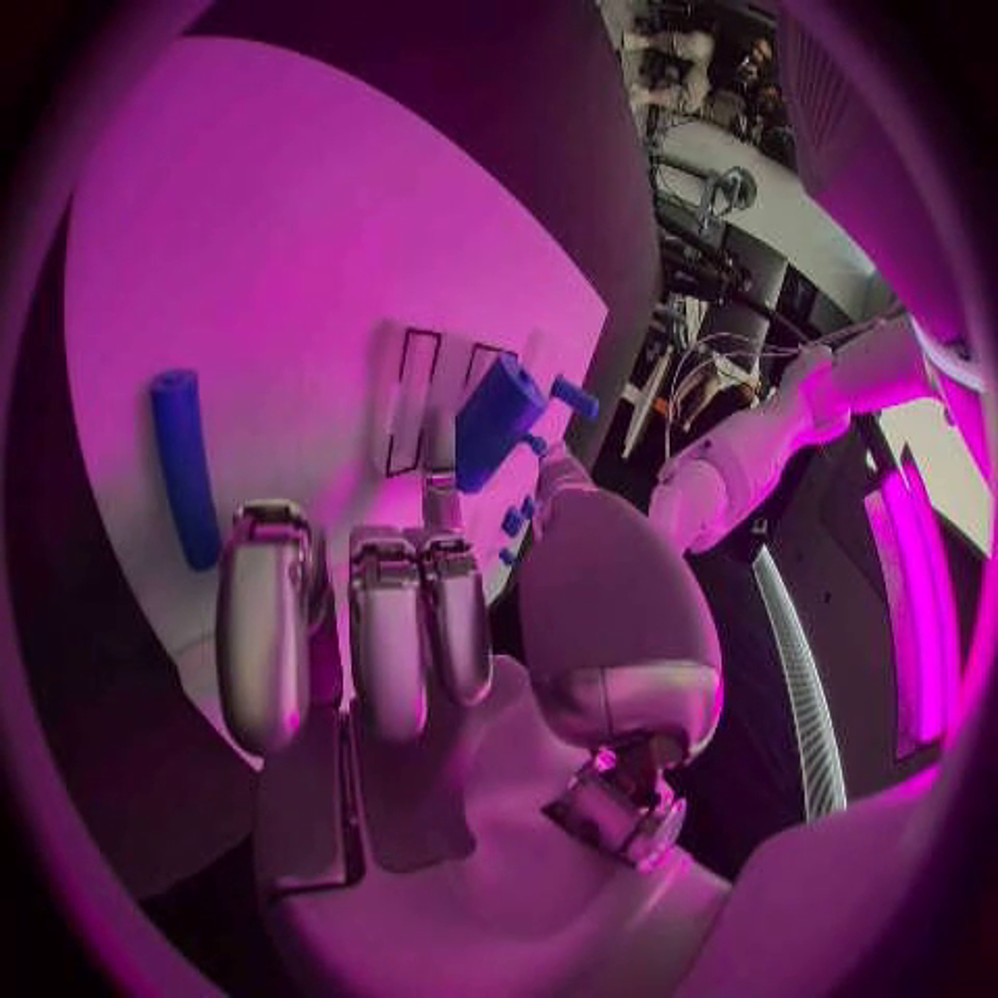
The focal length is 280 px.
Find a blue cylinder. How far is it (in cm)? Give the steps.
Pixel: (508, 400)
Edge pixels: (464, 405), (514, 446)
Apparent size = sqrt((514 - 464)^2 + (446 - 405)^2) = 65 px
True size ≈ 3.0 cm
Depth = focal length * true size / apparent size = 280 * 3.0 / 65 = 12.9 cm
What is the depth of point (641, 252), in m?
0.304
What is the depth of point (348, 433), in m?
0.110
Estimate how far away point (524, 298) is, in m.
0.164
